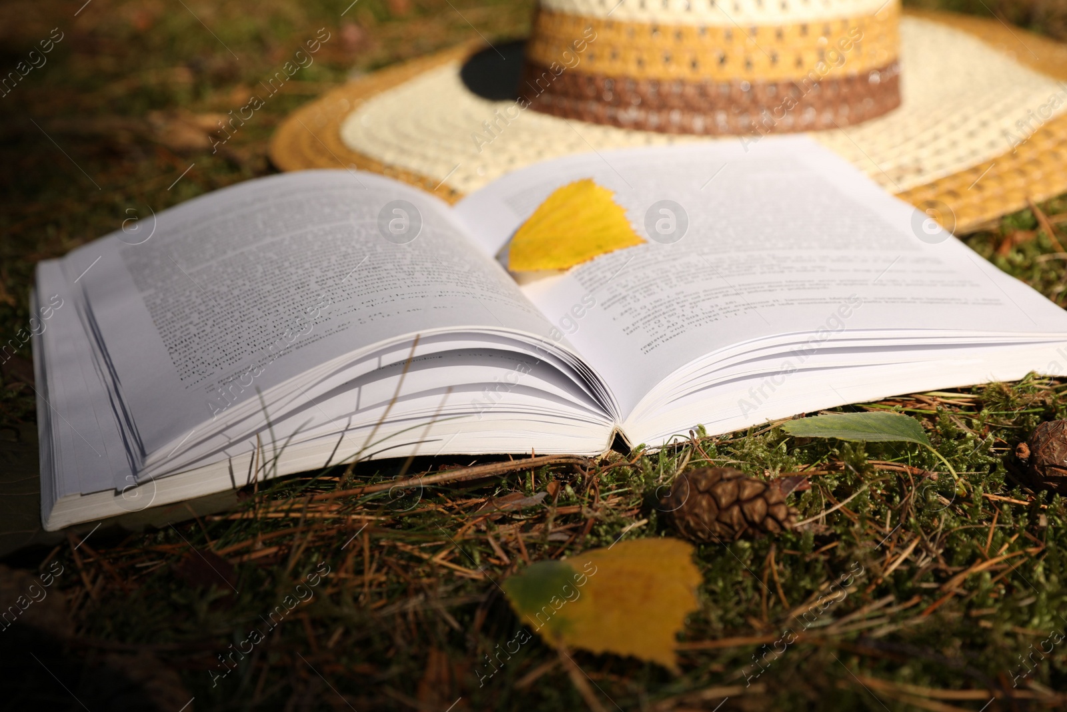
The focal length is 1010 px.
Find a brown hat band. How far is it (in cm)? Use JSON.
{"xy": [712, 101], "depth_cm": 47.2}
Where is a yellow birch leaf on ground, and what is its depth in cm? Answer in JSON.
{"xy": [611, 598], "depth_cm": 25.5}
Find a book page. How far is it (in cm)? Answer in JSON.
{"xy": [275, 290], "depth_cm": 33.7}
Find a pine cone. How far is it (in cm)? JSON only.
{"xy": [725, 505], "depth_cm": 27.8}
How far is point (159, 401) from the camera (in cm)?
29.8
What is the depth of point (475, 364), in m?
0.31
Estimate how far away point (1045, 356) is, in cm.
33.6
